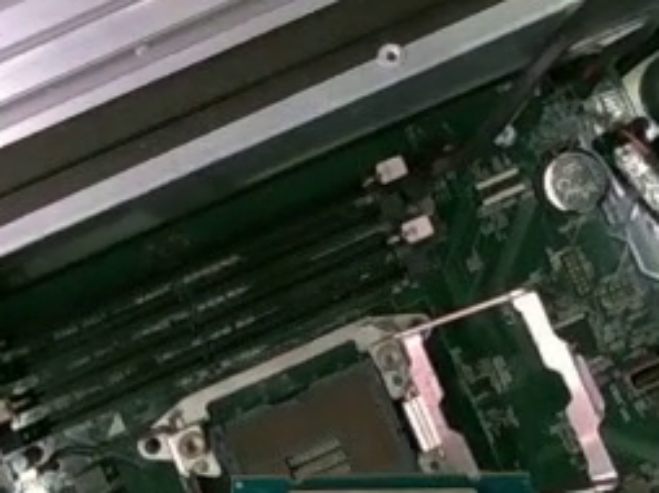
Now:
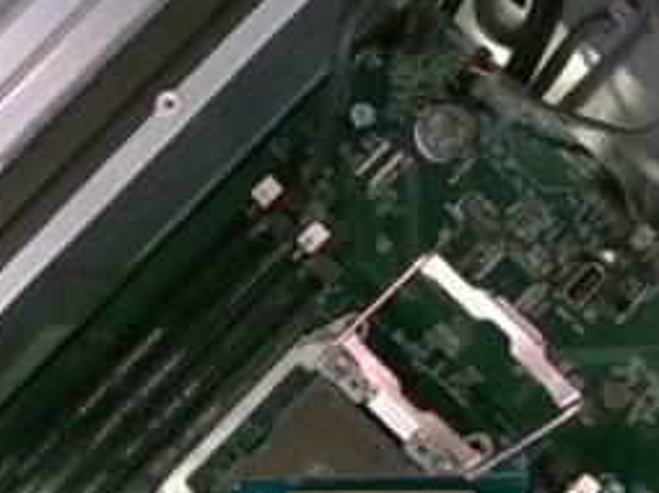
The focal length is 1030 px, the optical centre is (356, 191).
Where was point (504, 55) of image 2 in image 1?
[655, 132]
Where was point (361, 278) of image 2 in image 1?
[441, 285]
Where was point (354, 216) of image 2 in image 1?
[458, 225]
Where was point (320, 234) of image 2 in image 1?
[424, 229]
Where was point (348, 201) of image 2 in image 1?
[459, 209]
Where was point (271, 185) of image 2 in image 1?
[397, 165]
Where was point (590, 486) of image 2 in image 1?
out of view
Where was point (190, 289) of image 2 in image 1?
[281, 230]
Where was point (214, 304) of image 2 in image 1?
[297, 253]
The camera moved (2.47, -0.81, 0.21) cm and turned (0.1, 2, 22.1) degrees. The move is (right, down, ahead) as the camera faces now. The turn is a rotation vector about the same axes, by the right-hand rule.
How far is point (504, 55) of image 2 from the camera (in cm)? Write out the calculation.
In image 1: (655, 132)
Lens distortion: small
Corrected for the turn = (655, 132) rotated by (-0.1, -2, -22.1) degrees = (574, 34)
Shift in x = 574 − 504 = 70 px
Pixels from centre = 574 − 356 = 218 px
Depth = (focal length × move right − pixels from centre × move ahead) ÷ shift = (1030 × 2.47 − 218 × 0.21) ÷ 70 = (2544.1 − 45.78) ÷ 70 = 2498.32 ÷ 70 = 35.7 cm
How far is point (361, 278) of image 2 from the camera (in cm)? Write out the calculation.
In image 1: (441, 285)
Lens distortion: small
Corrected for the turn = (441, 285) rotated by (-0.1, -2, -22.1) degrees = (435, 255)
Shift in x = 435 − 361 = 74 px
Pixels from centre = 435 − 356 = 79 px
Depth = (focal length × move right − pixels from centre × move ahead) ÷ shift = (1030 × 2.47 − 79 × 0.21) ÷ 74 = (2544.1 − 16.59) ÷ 74 = 2527.51 ÷ 74 = 34.2 cm
